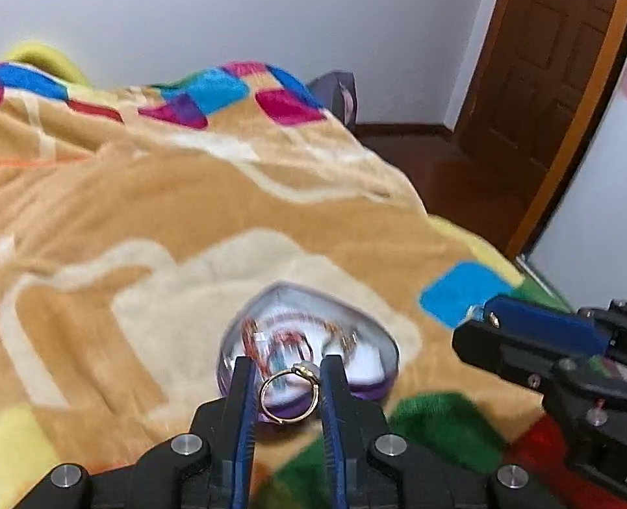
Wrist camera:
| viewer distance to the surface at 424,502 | 6.1 centimetres |
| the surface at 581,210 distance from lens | 101.8 centimetres |
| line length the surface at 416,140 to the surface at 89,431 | 218.1 centimetres |
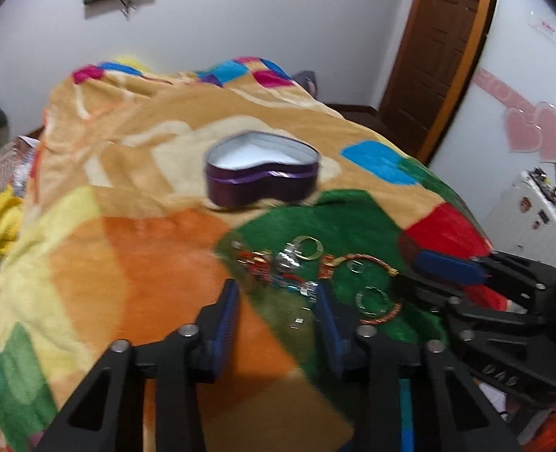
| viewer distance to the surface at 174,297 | 10.6 centimetres |
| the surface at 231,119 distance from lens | 28.8 centimetres |
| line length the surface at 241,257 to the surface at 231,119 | 21.2 centimetres |
